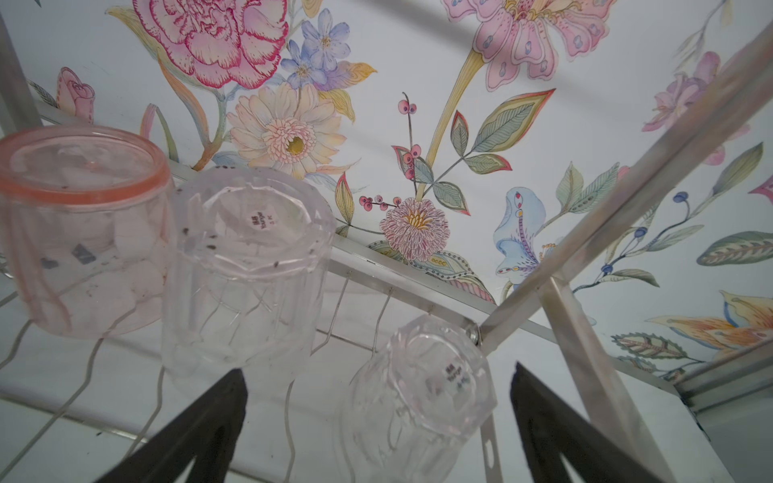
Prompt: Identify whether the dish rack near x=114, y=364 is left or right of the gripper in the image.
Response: Going by the photo, left.

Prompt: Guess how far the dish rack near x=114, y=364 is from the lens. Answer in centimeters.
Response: Around 17.4 centimeters.

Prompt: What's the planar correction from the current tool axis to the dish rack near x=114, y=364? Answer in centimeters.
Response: The gripper should go 16.7 centimeters left and 6.5 centimeters down.

